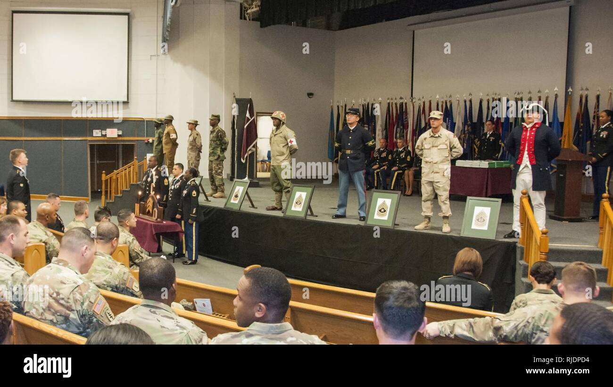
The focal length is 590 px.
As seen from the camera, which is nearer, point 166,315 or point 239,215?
point 166,315

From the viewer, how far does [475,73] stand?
12.5m

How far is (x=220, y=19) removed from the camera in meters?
14.0

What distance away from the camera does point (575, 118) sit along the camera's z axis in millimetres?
10688

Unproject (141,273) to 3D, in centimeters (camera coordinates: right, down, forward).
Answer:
(-81, 39, 287)

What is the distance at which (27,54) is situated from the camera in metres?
14.0

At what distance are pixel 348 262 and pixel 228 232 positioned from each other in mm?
2358

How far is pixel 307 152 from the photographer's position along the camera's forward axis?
15812mm

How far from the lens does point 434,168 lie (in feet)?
22.6

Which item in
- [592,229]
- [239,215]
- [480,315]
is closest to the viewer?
[480,315]

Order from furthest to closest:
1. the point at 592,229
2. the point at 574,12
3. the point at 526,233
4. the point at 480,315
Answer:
the point at 574,12, the point at 592,229, the point at 526,233, the point at 480,315

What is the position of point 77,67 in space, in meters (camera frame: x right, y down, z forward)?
(-5.52, -3.04, 14.12)

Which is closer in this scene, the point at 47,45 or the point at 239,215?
the point at 239,215

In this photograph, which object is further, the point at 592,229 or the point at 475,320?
the point at 592,229

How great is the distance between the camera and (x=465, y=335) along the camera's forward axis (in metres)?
3.01

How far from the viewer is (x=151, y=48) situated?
14422 millimetres

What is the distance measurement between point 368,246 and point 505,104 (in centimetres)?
603

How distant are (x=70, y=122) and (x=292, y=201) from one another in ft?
28.1

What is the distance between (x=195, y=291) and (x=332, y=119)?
11.6 m

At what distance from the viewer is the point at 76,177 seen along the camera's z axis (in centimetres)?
1447

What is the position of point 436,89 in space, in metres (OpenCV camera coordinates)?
(2.94, -2.36, 13.26)

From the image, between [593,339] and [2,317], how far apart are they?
1963 mm

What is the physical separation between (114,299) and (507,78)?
33.3ft
